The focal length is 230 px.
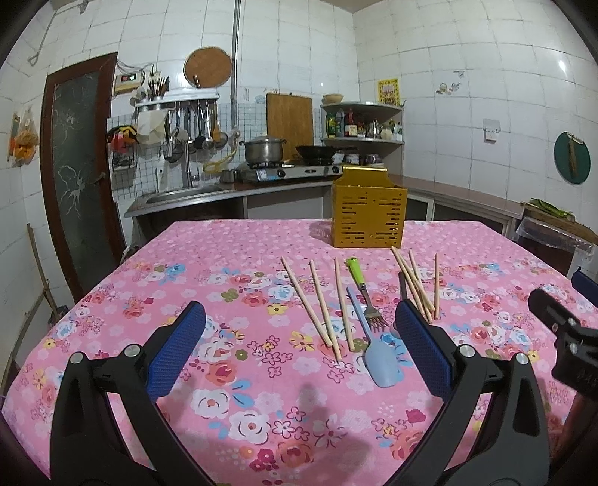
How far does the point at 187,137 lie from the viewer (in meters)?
1.224

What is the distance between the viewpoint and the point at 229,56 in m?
1.287

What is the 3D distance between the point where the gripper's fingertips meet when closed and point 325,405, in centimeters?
11.7

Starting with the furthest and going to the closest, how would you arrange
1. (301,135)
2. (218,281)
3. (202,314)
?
1. (301,135)
2. (218,281)
3. (202,314)

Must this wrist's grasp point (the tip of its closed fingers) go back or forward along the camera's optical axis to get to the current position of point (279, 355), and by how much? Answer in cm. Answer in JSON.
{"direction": "forward", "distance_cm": 8.8}

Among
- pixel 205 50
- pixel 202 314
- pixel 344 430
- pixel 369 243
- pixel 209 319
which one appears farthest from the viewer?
pixel 205 50

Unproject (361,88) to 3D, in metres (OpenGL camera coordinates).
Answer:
(0.659, 1.582, -2.007)

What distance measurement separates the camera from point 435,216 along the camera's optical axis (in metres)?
1.205

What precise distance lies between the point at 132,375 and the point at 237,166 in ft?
5.730

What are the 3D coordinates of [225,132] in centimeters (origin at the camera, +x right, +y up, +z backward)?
(-53.6, 77.2, -150.6)

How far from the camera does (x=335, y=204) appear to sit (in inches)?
18.22

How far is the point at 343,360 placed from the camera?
211mm

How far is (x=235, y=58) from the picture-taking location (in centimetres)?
131.5

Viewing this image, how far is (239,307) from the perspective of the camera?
29.4cm

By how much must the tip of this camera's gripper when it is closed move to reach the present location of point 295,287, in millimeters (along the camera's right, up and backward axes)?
(-5, -40, -212)

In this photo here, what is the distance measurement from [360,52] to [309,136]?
4.149ft

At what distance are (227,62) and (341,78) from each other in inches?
45.86

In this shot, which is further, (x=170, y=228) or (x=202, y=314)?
(x=170, y=228)

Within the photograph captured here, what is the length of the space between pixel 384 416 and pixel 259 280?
27.0 centimetres

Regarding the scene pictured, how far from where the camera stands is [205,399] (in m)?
0.160

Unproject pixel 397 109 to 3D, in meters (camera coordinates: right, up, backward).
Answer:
(0.882, 1.148, -1.692)

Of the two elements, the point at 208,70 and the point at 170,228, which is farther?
the point at 208,70

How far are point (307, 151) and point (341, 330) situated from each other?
4.912 feet

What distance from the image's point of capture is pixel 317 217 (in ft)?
5.051

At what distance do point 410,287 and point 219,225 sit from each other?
497 mm

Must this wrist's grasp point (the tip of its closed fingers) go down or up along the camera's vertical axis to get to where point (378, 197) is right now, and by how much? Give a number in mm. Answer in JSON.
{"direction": "up", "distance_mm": 116}
